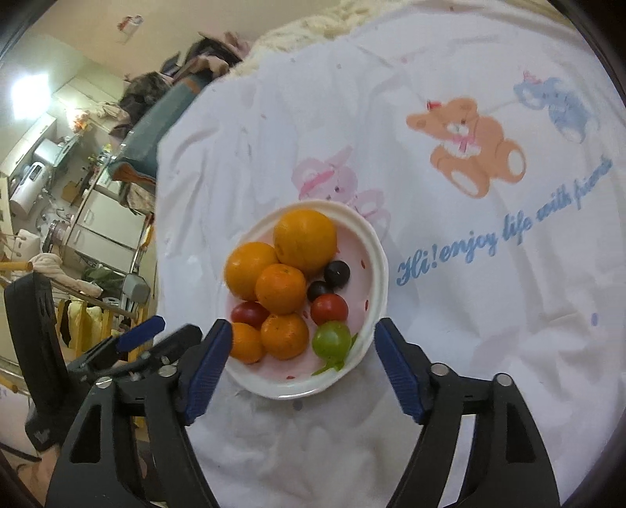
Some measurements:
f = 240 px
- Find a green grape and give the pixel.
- [332, 339]
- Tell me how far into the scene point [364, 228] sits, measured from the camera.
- Around 204 millimetres
